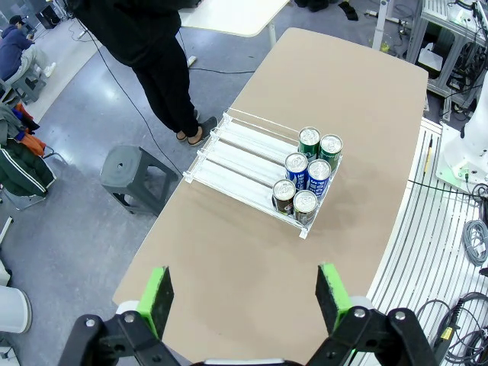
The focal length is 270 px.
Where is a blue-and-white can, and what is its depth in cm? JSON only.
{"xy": [295, 162], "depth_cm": 60.4}
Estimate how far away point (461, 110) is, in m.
1.62
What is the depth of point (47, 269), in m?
1.71
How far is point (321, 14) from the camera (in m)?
2.37
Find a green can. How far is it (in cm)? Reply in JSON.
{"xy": [331, 142], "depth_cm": 60.6}
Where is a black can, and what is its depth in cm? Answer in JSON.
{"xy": [284, 190], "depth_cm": 60.1}
